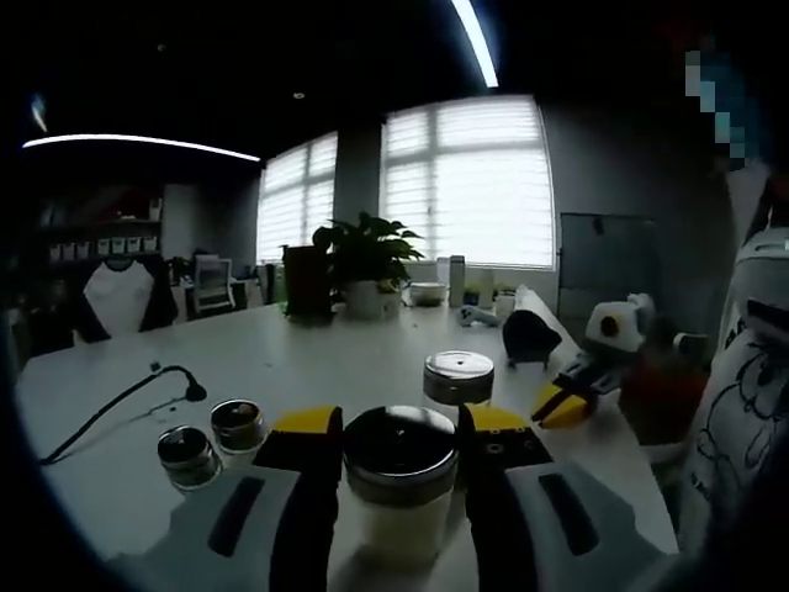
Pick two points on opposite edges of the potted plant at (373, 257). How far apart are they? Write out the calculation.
True span ≈ 34.9 cm
Edge pixels: (358, 222), (397, 311)
Span in the image = √((397 - 358)² + (311 - 222)²) = 97 px
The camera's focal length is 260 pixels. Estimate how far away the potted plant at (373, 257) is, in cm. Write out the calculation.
Distance from the camera = focal length × true span / span in the image = 260 × 34.9 / 97 = 93.5 cm
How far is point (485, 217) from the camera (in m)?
2.253
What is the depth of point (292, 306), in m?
0.927
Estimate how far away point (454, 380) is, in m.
0.169
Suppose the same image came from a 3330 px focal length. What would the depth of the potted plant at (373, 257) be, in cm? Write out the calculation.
Distance from the camera = focal length × true span / span in the image = 3330 × 34.9 / 97 = 1198.1 cm
